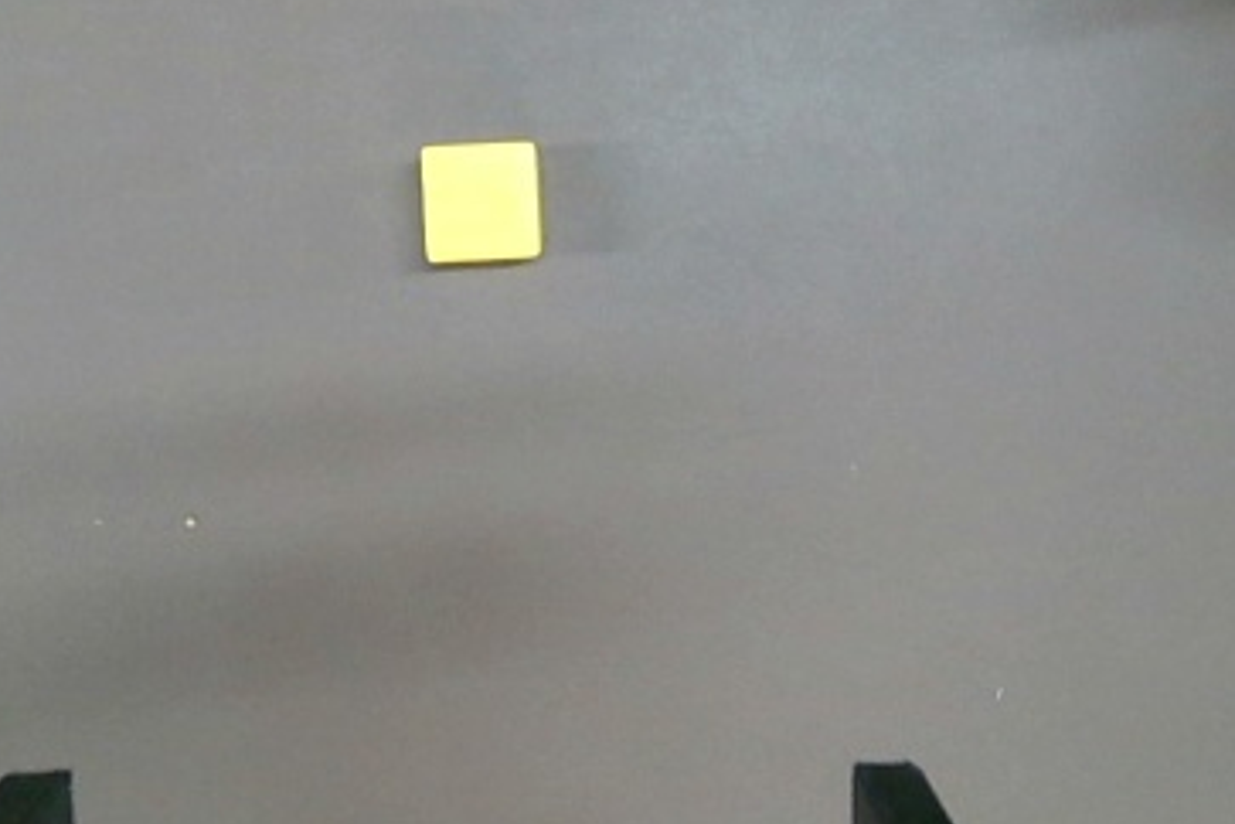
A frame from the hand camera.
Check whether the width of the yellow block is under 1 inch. No
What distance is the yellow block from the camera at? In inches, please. 22.4 inches
